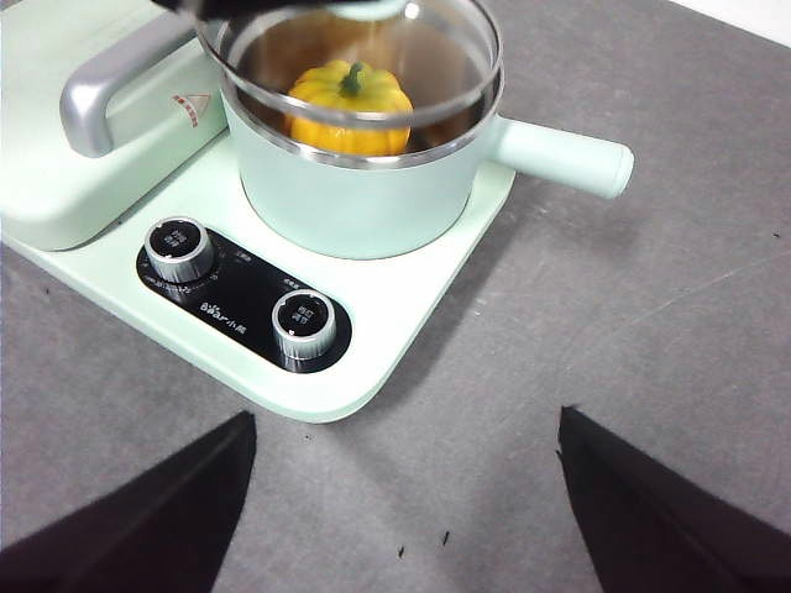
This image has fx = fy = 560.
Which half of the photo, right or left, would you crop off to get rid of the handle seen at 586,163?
Right.

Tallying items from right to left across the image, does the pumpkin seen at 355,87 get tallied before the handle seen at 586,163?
No.

